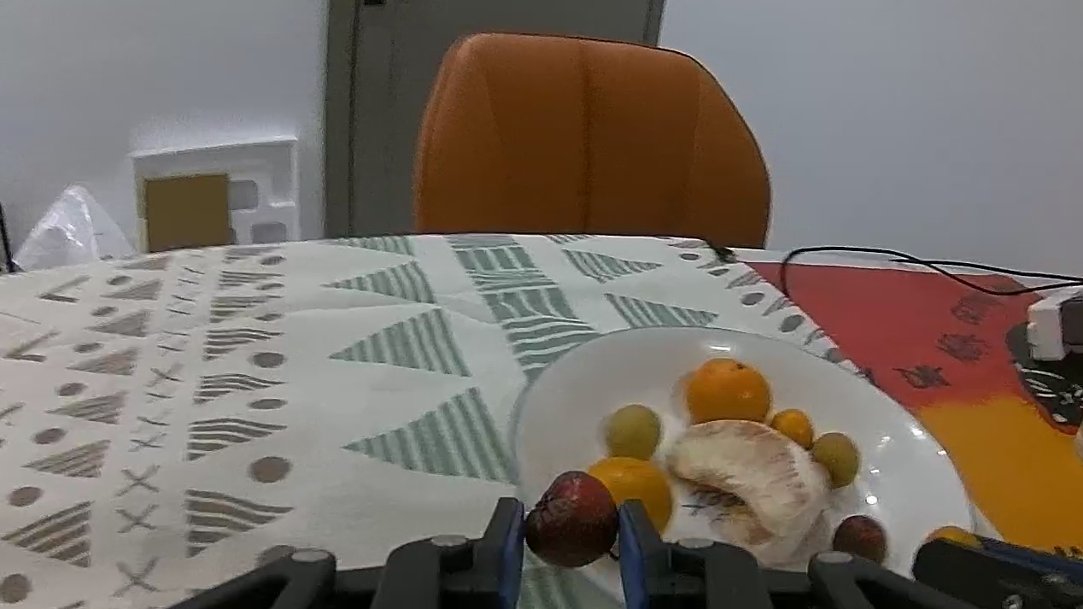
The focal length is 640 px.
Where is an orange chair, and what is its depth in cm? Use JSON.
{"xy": [588, 143], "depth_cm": 78.0}
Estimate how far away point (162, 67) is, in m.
1.223
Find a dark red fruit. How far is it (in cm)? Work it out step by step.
Position in the image: (570, 519)
Opposite edges: (547, 563), (605, 487)
Size in the image = √((605 - 547)² + (563 - 487)²) = 96 px
Real size ≈ 2.2 cm
Depth = focal length · real size / size in the image = 640 · 2.2 / 96 = 14.7 cm
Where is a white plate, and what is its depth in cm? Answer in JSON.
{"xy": [906, 451], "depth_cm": 28.6}
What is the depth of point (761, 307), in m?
0.443
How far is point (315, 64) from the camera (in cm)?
137.5
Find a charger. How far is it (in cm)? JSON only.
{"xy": [1068, 323], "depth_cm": 46.0}
